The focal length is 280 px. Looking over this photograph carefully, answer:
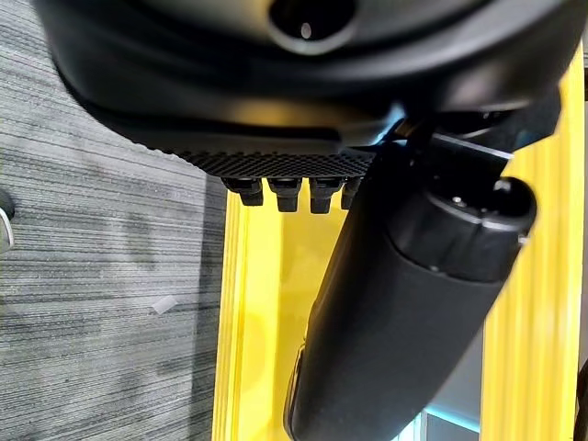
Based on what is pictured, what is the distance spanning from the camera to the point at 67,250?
1.549 feet

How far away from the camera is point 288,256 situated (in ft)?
1.74

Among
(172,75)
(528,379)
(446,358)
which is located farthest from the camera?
(528,379)

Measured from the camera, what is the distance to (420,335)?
68 millimetres

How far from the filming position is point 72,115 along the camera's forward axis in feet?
1.58

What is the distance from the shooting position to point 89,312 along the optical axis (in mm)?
488

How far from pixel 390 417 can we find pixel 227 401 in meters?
0.45

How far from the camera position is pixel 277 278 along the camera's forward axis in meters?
0.51

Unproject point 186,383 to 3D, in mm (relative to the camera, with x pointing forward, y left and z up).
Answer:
(600, 263, -330)

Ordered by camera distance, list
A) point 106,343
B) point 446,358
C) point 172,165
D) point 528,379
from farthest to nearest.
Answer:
1. point 172,165
2. point 106,343
3. point 528,379
4. point 446,358

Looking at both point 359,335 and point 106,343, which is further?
point 106,343

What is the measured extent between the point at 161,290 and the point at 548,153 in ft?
2.07

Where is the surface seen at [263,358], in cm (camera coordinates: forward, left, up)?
(48.4, 7.7, -22.2)

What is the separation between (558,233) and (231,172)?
0.23 metres

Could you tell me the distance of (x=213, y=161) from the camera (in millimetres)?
79

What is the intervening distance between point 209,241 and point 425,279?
644 mm

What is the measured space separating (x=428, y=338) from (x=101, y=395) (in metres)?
0.64

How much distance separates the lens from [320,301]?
8.2cm

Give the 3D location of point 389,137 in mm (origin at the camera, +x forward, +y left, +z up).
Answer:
(62, -18, 21)

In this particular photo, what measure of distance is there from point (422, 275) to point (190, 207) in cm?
63.5

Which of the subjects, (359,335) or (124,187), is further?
(124,187)

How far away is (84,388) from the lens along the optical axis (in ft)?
1.56

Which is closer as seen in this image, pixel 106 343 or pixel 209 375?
pixel 106 343
